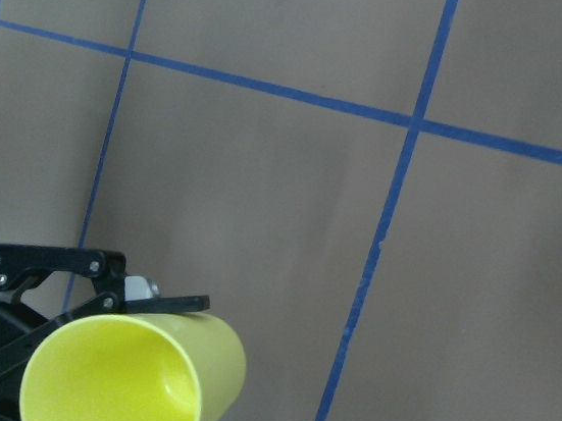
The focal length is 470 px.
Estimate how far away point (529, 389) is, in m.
0.324
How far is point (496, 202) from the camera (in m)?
0.344
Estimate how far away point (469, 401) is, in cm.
34.5
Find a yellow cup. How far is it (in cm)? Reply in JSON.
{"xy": [111, 377], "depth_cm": 23.4}
